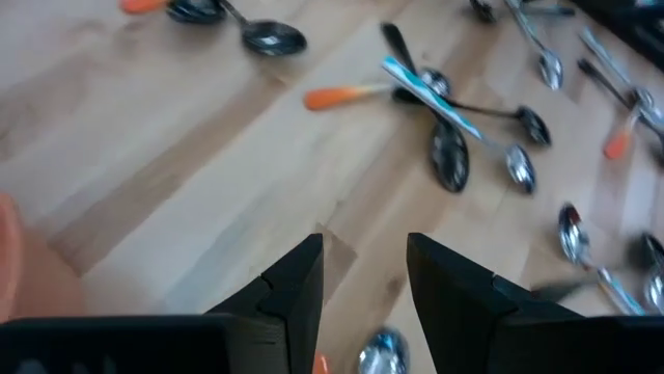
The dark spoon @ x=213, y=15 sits ten inches from the gripper's fingertips.
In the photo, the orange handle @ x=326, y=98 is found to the left of the gripper.
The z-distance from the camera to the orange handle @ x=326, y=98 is twelve inches.
